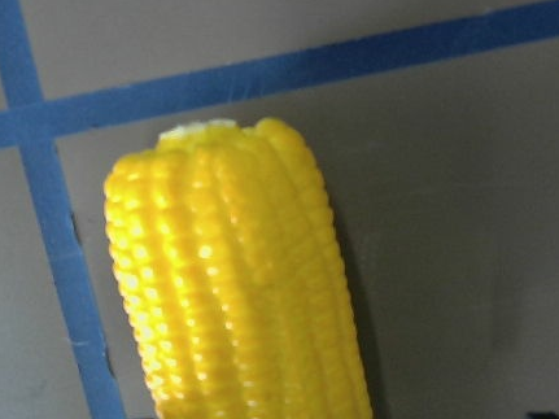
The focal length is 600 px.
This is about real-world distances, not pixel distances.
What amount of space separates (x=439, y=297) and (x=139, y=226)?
88 mm

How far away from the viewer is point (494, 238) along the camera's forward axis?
0.165 metres

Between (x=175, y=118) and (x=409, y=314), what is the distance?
0.084m

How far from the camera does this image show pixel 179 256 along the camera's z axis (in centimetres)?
12.3

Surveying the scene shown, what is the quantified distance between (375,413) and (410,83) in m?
0.094

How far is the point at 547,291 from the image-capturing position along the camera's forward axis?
16.7 cm

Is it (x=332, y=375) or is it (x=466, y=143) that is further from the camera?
(x=466, y=143)

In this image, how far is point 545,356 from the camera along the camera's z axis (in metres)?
0.170

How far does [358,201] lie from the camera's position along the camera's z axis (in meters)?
0.163

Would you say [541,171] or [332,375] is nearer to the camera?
[332,375]

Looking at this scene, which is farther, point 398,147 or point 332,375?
point 398,147

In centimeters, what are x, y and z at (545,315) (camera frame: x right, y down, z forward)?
(7.5, 3.0, 16.8)

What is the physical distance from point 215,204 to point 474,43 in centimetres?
8.4

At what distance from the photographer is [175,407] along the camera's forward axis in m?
0.131

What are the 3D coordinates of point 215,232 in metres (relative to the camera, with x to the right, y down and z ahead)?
(-0.013, 0.005, 0.122)

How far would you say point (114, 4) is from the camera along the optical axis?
156 millimetres

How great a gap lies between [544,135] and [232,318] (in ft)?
0.322

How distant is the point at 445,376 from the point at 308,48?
0.100 metres

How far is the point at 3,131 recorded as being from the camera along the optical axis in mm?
161

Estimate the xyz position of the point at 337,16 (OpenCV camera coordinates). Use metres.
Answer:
(0.015, -0.050, 0.156)

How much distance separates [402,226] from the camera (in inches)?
6.47
